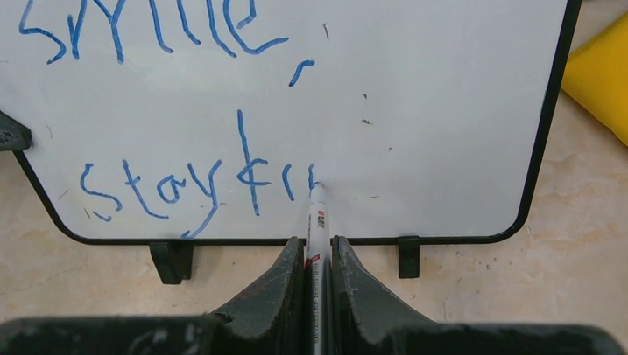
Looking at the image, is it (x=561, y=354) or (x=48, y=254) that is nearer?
(x=561, y=354)

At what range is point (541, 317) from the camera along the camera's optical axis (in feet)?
0.766

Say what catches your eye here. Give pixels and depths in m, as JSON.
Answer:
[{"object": "marker", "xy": [317, 242], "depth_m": 0.141}]

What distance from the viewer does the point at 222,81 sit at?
0.664 feet

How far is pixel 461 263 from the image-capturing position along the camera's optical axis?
252 mm

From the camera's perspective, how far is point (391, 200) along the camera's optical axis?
0.224 meters

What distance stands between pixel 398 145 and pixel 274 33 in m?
0.086

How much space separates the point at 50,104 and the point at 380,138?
0.186 meters

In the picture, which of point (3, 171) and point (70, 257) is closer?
point (70, 257)

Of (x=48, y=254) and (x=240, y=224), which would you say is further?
(x=48, y=254)

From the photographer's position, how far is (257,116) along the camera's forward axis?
210 millimetres

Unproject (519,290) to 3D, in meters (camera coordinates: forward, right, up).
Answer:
(0.241, 0.137, -0.075)

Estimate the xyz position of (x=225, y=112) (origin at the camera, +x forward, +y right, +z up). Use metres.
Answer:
(0.211, -0.048, 0.036)

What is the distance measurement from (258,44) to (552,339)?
184 millimetres

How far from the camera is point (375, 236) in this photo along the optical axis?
0.238m

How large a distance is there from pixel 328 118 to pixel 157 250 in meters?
0.148

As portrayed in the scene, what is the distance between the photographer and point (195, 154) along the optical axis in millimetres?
226

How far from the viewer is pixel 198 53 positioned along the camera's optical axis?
196 mm
